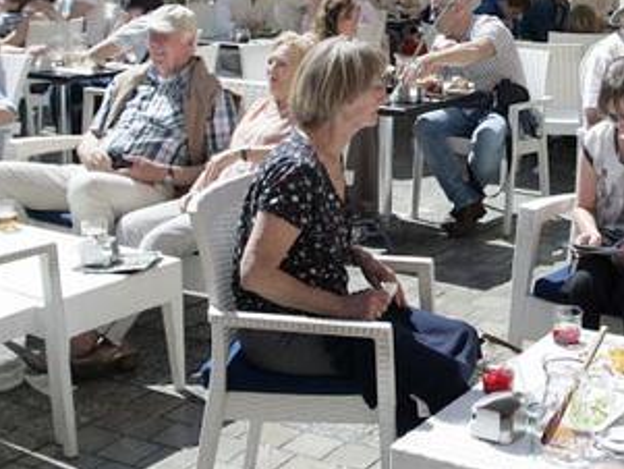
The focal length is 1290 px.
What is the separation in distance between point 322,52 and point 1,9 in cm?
714

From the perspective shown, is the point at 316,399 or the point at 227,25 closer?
the point at 316,399

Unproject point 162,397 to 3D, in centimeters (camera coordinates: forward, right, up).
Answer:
(485, -53, -59)

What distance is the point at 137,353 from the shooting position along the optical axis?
5.26 meters

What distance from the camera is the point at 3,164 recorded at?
232 inches

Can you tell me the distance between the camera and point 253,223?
3.60 metres

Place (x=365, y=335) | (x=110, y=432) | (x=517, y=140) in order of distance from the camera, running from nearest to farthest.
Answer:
(x=365, y=335) → (x=110, y=432) → (x=517, y=140)

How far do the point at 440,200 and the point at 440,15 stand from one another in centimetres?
116

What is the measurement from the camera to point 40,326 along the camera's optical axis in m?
4.32

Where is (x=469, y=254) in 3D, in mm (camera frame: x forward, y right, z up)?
(6612, 810, -102)

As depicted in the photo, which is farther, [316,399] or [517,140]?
[517,140]

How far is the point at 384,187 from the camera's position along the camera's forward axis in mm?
7118

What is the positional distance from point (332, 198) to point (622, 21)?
10.2ft

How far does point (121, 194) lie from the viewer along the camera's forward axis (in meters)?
5.47

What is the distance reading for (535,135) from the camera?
289 inches

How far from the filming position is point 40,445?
4.51 meters

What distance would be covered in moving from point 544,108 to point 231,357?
4.10m

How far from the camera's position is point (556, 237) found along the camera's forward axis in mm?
6665

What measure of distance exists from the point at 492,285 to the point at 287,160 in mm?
2667

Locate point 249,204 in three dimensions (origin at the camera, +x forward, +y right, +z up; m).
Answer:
(3.65, -0.17, 0.09)

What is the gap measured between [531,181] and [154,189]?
330 cm

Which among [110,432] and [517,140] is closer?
[110,432]

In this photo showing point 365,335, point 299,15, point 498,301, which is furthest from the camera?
point 299,15
